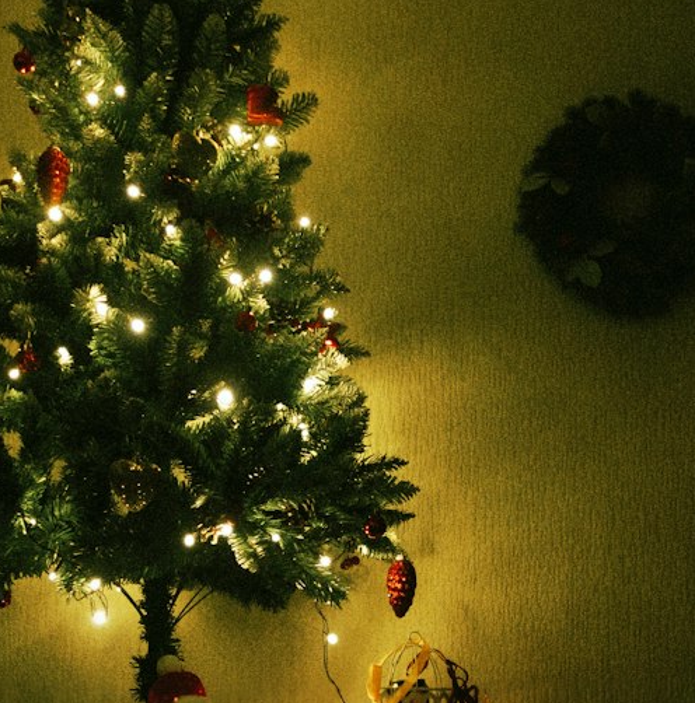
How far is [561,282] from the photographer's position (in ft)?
11.2

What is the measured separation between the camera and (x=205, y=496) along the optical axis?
2.67m

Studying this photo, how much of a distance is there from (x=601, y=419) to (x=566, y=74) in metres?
0.83

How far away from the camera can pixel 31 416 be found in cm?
270

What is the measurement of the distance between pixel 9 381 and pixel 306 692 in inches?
41.9

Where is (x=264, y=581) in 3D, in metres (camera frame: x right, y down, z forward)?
(-0.16, 0.43, 2.81)

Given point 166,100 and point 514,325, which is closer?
point 166,100

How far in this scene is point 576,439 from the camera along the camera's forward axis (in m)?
3.40

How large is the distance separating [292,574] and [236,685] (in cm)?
68

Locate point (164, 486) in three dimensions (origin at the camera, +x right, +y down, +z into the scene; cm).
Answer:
(-33, 24, 265)

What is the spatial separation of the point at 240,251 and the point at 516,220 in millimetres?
924

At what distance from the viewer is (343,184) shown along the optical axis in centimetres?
349

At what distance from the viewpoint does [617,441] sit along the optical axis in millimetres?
3397

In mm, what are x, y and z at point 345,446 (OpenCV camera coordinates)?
(-4, 176, 2780)

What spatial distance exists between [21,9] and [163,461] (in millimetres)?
1446

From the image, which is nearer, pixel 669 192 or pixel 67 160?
pixel 67 160

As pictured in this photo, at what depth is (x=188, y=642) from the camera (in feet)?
11.0

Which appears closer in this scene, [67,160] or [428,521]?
[67,160]

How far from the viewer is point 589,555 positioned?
337cm

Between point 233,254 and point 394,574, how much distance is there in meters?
0.77

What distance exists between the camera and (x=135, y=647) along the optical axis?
3.34 meters
